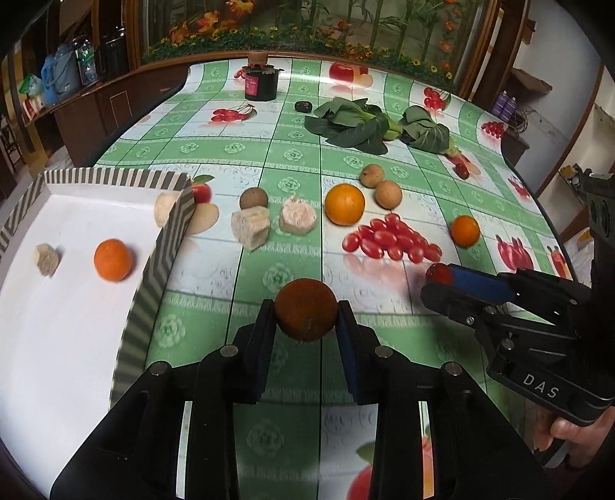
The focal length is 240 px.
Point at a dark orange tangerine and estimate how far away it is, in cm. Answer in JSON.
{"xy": [306, 311], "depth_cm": 10.2}
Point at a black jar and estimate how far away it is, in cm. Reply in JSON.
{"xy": [261, 82], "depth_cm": 31.0}
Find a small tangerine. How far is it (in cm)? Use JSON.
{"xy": [114, 260], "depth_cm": 12.1}
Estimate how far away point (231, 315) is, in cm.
14.0
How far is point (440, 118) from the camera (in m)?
0.404
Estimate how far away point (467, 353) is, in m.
0.141
